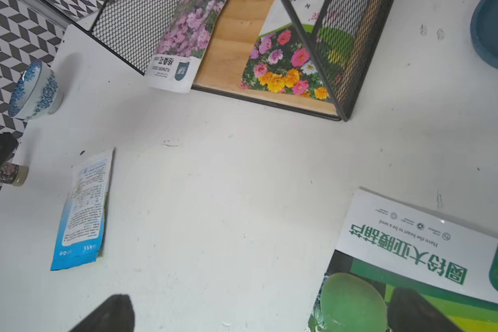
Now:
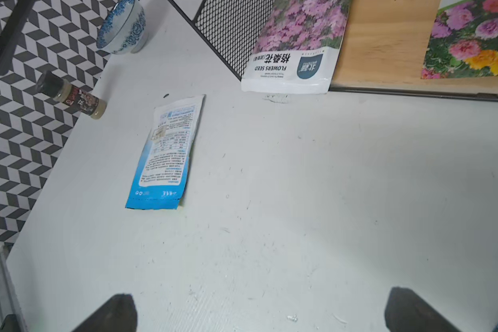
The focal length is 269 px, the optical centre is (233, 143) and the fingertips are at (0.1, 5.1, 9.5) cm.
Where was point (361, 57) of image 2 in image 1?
[214, 66]
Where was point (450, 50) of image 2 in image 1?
[254, 69]
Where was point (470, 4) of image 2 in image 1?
[273, 35]
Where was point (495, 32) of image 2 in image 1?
[276, 59]
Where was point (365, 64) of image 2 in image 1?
[215, 72]
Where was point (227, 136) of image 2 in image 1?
[134, 182]
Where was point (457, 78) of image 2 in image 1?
[254, 89]
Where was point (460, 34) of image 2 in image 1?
[261, 58]
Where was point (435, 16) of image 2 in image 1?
[255, 41]
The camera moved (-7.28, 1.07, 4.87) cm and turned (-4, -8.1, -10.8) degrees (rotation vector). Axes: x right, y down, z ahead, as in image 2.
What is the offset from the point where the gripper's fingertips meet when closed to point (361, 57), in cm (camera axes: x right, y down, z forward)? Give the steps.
In image 1: (214, 66)
Lens distortion: small
With the camera's turn undone = (214, 66) rotated by (4, 8.1, 10.8) degrees = (269, 46)
Parallax in x = 269 - 361 = -92 px
Pixels from centre = 269 - 233 = 36 px
Depth = (focal length × move right - pixels from centre × move ahead) / parallax = (269 × (-7.28) - 36 × 4.87) / (-92) = (-1958.32 - 175.32) / (-92) = -2133.64 / (-92) = 23.2 cm
Right of the camera ≈ 11.0 cm
Down from the camera ≈ -7.0 cm
Offset = (right, down, depth) - fingertips = (11.0, -7.0, 23.2) - (0.1, 5.1, 9.5) = (10.9, -12.1, 13.7) cm
If I closed now, would that point be between the fingertips? no
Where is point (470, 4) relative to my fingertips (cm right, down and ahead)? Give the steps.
In image 1: (273, 35)
Lens distortion: small
With the camera's turn undone = (273, 35) rotated by (4, 8.1, 10.8) degrees = (338, 22)
Parallax in x = 338 - 470 = -132 px
Pixels from centre = 338 - 233 = 105 px
Depth = (focal length × move right - pixels from centre × move ahead) / parallax = (269 × (-7.28) - 105 × 4.87) / (-132) = (-1958.32 - 511.35) / (-132) = -2469.67 / (-132) = 18.7 cm
Right of the camera ≈ 16.5 cm
Down from the camera ≈ -9.1 cm
Offset = (right, down, depth) - fingertips = (16.5, -9.1, 18.7) - (0.1, 5.1, 9.5) = (16.4, -14.2, 9.2) cm
If I closed now, would that point be between the fingertips? no
